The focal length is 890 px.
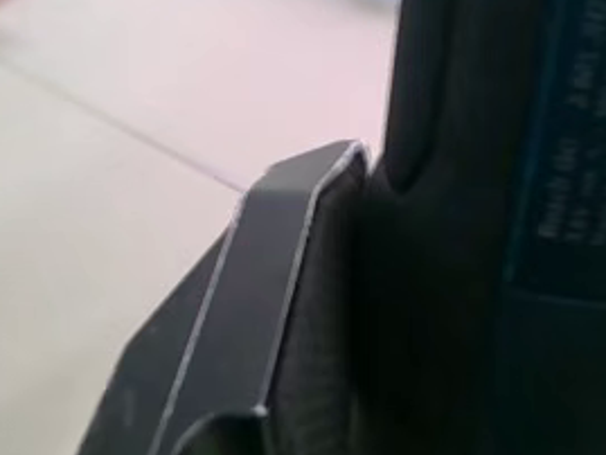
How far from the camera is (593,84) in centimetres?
6.1

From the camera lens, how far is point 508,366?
7.5 cm

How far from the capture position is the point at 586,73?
61mm

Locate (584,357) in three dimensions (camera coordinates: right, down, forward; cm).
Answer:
(2.4, 1.1, 7.3)

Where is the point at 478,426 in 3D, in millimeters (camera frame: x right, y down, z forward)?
(16, 18, 80)

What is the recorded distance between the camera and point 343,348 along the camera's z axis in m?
0.086

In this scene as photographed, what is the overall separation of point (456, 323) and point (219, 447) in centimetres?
2.3

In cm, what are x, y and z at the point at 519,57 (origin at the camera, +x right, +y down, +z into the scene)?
(1.6, -1.2, 6.2)

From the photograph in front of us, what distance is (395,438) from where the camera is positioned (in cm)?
8.7

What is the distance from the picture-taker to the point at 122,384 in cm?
6.7

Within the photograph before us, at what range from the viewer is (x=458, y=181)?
0.070 metres

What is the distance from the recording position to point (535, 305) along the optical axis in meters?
0.071

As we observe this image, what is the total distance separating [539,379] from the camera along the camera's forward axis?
75mm
